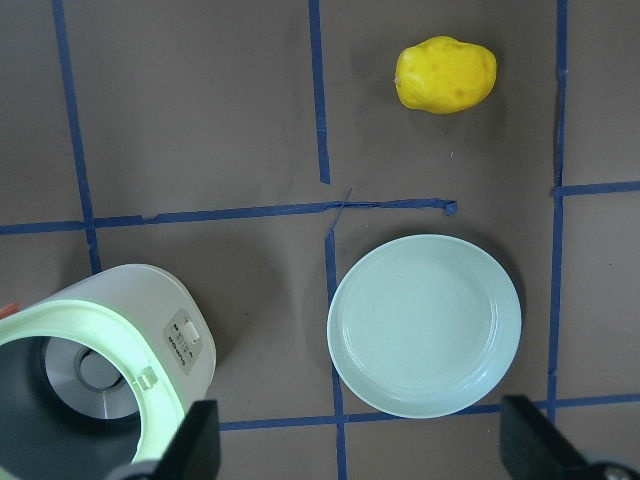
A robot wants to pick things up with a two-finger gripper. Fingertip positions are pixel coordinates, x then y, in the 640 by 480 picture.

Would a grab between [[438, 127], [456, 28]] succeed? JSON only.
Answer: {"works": true}

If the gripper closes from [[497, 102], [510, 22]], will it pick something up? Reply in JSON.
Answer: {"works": false, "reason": "slips"}

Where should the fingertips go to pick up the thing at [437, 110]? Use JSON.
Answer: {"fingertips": [[439, 125], [446, 28]]}

